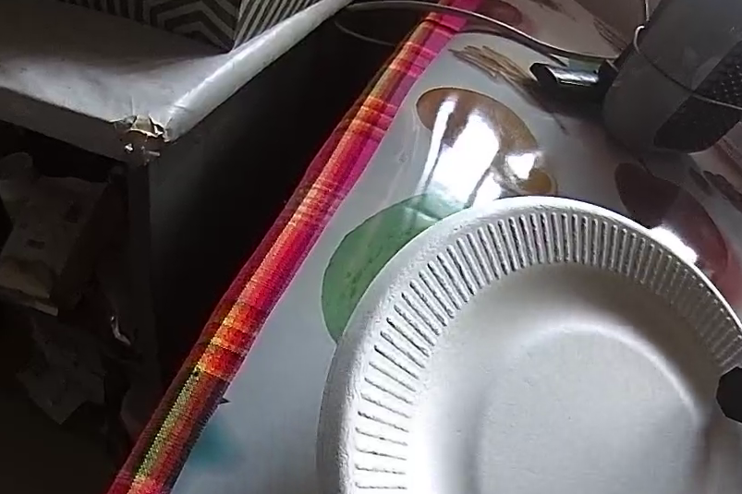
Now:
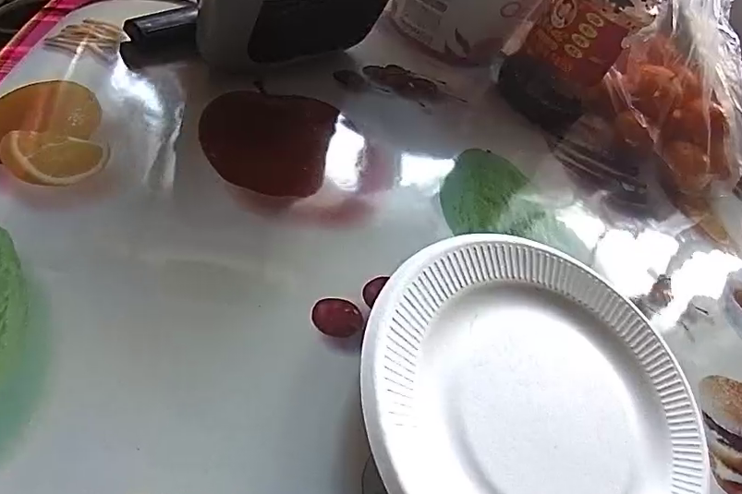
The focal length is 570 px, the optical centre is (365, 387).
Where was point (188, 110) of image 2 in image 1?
[593, 166]
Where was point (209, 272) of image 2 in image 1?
hidden
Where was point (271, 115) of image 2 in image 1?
[661, 196]
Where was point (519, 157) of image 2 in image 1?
out of view
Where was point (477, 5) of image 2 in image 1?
out of view
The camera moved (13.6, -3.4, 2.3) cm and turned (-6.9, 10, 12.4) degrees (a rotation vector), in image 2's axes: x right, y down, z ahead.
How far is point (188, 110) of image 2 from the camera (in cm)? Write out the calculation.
Match in image 1: (593, 166)
Lens distortion: too large to triangulate
Estimated depth ≈ 24.7 cm
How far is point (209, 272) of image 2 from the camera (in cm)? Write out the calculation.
Match in image 1: hidden, so can't triangulate
Estimated depth ≈ 21.4 cm
